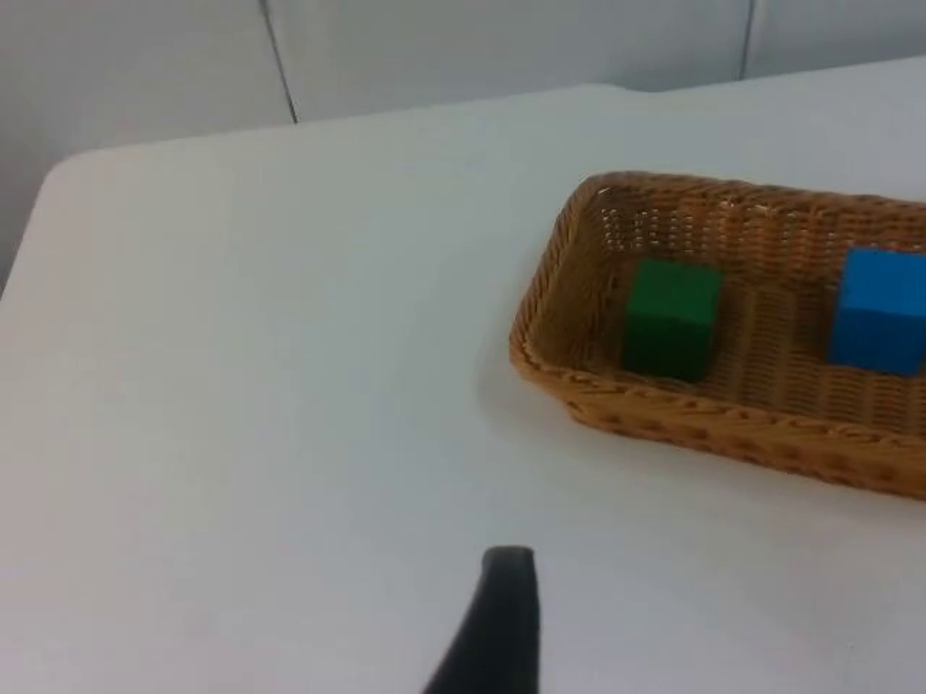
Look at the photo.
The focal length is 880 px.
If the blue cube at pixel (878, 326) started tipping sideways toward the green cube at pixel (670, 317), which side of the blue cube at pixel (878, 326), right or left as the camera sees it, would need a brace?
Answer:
left
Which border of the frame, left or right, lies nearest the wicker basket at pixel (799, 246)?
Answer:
right
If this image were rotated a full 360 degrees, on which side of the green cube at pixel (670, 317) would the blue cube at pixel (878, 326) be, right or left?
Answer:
right
